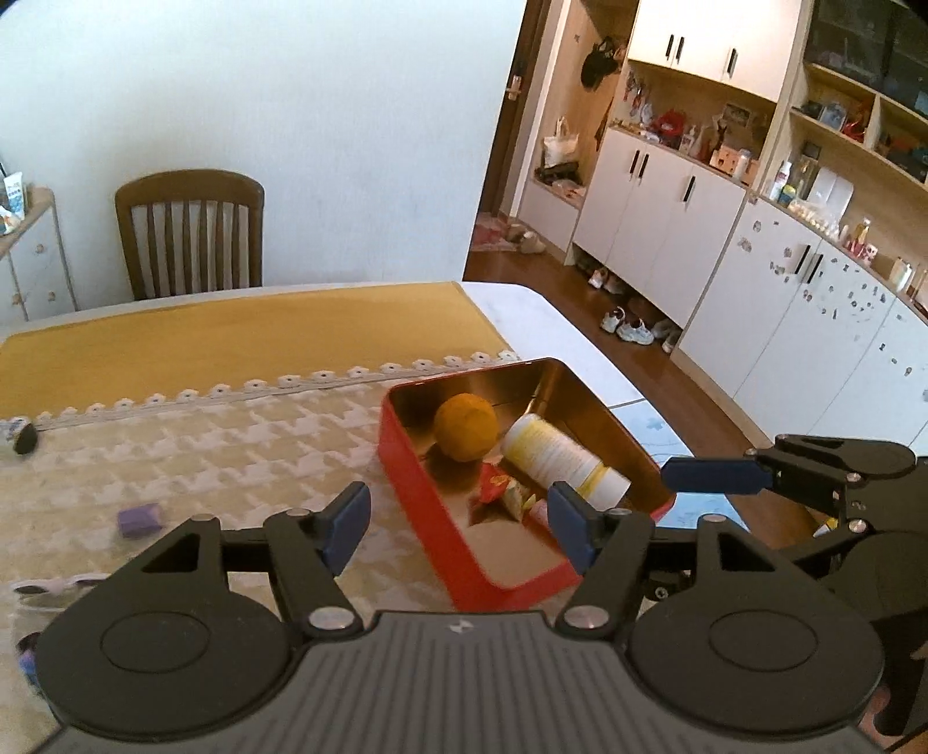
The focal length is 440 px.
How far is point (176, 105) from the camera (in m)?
0.709
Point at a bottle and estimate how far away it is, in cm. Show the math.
Position in the image: (560, 459)
Endpoints: (548, 488), (579, 444)
Apparent span = sqrt((579 - 548)**2 + (488 - 444)**2) = 54 px
True span ~ 4.2 cm
Distance from the camera = focal length * true span / apparent span = 440 * 4.2 / 54 = 34.2 cm
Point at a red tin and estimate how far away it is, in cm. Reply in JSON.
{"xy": [430, 511], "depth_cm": 27.5}
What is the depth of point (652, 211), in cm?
196.5
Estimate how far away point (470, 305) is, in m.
0.569
